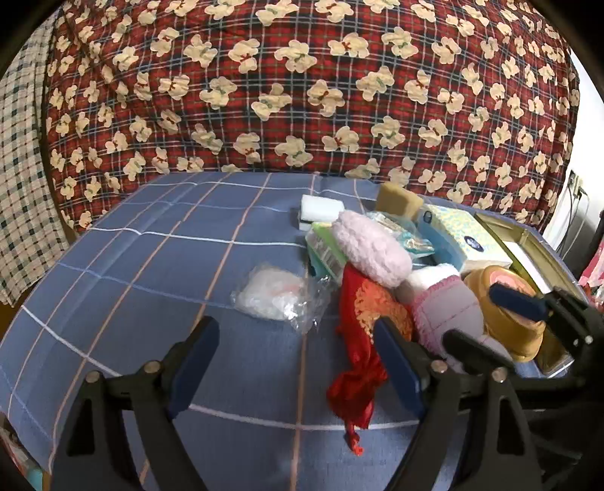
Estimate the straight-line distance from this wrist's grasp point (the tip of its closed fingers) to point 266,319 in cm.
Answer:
5.4

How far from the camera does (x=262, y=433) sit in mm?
112

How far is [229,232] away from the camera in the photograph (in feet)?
0.921

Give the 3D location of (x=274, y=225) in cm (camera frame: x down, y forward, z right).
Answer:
(-4.3, 30.0, -2.7)

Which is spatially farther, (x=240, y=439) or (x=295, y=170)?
(x=295, y=170)

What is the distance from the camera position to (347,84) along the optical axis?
0.335 metres

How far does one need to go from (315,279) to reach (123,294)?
193 millimetres

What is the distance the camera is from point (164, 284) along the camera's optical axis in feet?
0.668

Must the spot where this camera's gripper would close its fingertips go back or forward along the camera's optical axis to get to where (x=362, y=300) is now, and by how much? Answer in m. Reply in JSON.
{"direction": "forward", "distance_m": 0.020}

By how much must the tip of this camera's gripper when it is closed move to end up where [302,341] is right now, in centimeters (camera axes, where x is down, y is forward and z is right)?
(3.0, 4.0, 0.6)

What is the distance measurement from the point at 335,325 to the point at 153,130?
572mm

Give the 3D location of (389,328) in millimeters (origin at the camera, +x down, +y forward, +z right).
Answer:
(32, 95, 42)

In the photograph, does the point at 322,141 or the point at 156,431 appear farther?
the point at 322,141

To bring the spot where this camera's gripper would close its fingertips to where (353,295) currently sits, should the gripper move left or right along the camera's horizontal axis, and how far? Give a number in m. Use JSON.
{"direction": "right", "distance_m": 0.041}

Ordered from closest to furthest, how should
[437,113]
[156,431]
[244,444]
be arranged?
[156,431], [244,444], [437,113]

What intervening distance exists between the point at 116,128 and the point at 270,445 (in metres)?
0.711

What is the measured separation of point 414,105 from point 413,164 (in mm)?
137

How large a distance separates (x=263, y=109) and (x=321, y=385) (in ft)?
1.475

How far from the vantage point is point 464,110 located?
1.084 feet

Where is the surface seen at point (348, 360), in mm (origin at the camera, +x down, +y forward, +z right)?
(76, 159, 40)

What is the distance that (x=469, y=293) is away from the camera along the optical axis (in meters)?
0.136

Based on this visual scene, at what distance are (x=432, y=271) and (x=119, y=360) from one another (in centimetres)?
29.3

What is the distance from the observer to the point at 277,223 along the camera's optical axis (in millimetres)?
304

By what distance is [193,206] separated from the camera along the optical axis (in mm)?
334

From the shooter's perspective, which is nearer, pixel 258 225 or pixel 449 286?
pixel 449 286

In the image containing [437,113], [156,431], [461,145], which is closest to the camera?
[156,431]

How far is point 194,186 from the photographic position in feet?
1.313
